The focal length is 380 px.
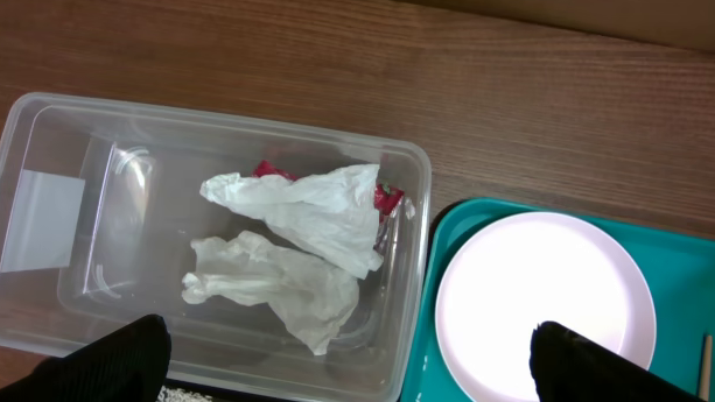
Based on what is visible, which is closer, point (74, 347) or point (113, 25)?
point (74, 347)

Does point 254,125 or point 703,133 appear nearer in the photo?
point 254,125

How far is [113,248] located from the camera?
1.209 ft

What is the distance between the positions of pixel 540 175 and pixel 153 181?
378mm

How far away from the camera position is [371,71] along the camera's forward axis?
37.8cm

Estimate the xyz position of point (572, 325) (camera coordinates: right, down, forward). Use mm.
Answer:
(193, 112, 340)

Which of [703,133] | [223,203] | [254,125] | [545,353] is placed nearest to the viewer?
[545,353]

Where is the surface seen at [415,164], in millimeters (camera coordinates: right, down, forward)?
(41, -25, 266)

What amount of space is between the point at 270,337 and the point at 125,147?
0.769ft

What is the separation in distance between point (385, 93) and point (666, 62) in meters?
0.272

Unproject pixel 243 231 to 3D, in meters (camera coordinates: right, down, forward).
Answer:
(-0.101, 0.027, 0.333)

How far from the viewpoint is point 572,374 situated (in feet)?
0.260

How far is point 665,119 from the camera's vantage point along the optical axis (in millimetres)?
362

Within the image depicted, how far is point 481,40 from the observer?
0.376m

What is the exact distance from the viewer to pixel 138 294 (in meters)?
0.366

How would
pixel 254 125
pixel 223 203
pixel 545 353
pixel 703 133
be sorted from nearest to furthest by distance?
1. pixel 545 353
2. pixel 254 125
3. pixel 223 203
4. pixel 703 133

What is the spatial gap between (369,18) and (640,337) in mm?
387

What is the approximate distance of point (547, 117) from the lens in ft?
1.203

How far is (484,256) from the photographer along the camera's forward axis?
0.347 meters

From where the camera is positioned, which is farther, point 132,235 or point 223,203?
point 132,235

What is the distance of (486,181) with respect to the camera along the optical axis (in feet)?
1.193

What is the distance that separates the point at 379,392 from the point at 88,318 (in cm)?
27.9

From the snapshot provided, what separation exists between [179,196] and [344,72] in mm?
205
